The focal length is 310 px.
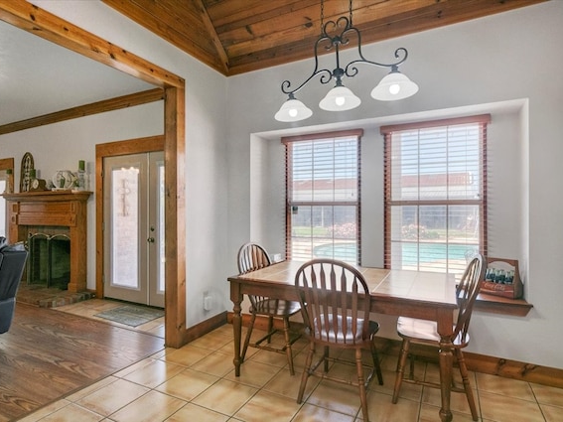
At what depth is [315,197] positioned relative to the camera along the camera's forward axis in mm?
3357

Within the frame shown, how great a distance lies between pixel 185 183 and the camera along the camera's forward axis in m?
2.99

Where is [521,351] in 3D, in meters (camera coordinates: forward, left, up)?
(2.30, -1.78, -1.04)

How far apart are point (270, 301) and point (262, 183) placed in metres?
1.34

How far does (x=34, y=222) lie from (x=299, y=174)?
4370 millimetres

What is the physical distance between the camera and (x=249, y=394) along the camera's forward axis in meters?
2.15

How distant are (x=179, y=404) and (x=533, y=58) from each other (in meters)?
3.43

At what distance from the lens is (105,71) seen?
3.45 meters

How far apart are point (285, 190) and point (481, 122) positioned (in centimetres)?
192

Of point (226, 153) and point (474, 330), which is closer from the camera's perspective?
point (474, 330)

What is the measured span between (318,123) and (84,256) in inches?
153

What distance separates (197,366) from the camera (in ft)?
8.34

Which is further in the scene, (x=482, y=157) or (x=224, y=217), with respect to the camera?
(x=224, y=217)

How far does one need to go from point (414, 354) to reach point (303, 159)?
6.99ft

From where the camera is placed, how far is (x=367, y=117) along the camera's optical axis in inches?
110

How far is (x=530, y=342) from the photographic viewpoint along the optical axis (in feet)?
7.45

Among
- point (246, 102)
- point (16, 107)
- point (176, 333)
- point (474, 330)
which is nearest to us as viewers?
point (474, 330)

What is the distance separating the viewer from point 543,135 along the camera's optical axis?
7.26 ft

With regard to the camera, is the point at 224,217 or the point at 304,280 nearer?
the point at 304,280

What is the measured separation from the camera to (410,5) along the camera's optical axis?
2.56 metres

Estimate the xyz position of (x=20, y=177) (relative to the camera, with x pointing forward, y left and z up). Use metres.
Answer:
(5.43, 4.43, 0.57)

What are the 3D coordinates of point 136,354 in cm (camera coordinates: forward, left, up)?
(278, 127, -126)

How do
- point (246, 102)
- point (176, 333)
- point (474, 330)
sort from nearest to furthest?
point (474, 330) → point (176, 333) → point (246, 102)
